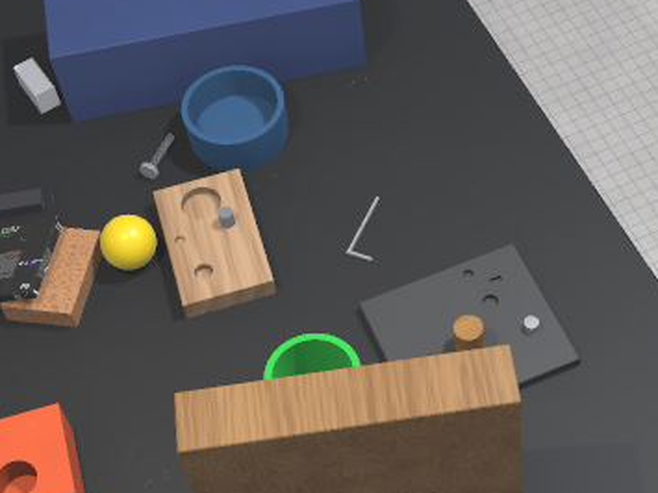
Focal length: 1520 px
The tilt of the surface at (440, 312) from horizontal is 0°.
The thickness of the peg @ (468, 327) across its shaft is 20 millimetres.
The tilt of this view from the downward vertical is 36°.
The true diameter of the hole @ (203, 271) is 13 millimetres.
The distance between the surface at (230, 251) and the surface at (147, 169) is 108 millimetres.
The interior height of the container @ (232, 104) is 27 millimetres.
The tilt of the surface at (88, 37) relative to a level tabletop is 0°.
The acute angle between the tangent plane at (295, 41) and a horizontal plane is 90°.
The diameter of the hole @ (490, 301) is 11 millimetres.
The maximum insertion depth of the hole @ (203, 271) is 6 millimetres.
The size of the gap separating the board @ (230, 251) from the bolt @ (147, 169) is 22 millimetres.
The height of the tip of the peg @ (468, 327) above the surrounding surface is 21 millimetres.
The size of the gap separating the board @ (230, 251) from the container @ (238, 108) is 9 millimetres.
